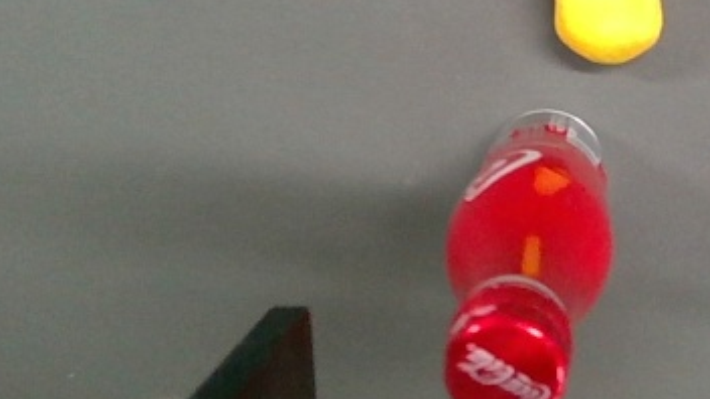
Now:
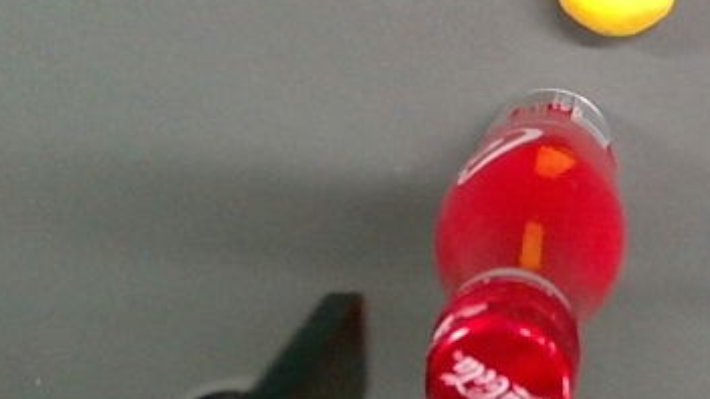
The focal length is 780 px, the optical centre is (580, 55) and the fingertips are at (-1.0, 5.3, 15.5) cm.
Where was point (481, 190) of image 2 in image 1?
[487, 206]
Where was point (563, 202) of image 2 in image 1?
[559, 217]
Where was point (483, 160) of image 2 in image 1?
[488, 179]
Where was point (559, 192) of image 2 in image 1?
[555, 208]
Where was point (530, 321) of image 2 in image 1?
[531, 320]
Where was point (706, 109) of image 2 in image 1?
[690, 129]
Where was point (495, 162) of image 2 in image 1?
[499, 181]
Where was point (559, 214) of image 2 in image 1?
[555, 227]
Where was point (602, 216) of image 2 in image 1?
[592, 229]
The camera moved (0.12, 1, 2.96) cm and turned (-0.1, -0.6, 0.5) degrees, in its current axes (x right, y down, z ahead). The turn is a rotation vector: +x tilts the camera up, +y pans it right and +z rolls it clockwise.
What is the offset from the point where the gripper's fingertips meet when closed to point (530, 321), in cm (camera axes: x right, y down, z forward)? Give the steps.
Match in image 1: (531, 320)
Lens distortion: small, but the point shifts too little to triangulate reliably
Depth ~ 13.5 cm
Right of the camera = (x - centre x) * depth / focal length = (530 - 580) * 13.5 / 780 = -0.9 cm
Down from the camera = (y - centre y) * depth / focal length = (321 - 55) * 13.5 / 780 = 4.6 cm
Offset = (right, down, depth) - fingertips = (-0.9, 4.6, 13.5) - (-1.0, 5.3, 15.5) = (0.1, -0.7, -2.0) cm
Between the fingers? yes
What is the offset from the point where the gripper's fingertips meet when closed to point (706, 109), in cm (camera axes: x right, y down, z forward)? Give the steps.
Match in image 1: (690, 129)
Lens distortion: small
Without the rotation = (690, 129) rotated by (0.1, 0.6, -0.5) degrees = (699, 127)
Disparity in y = 127 - 109 = 18 px
Pixels from centre = 127 - 55 = 72 px
Depth = (focal length * move down - pixels from centre * move ahead) / disparity = (780 * 1 - 72 * 2.96) / 18 = (780 - 213.12) / 18 = 566.88 / 18 = 31.5 cm
Right of the camera = (x - centre x) * depth / focal length = (706 - 580) * 31.5 / 780 = 5.1 cm
Down from the camera = (y - centre y) * depth / focal length = (109 - 55) * 31.5 / 780 = 2.2 cm
Offset = (right, down, depth) - fingertips = (5.1, 2.2, 31.5) - (-1.0, 5.3, 15.5) = (6.1, -3.1, 16.0) cm
Between the fingers? no
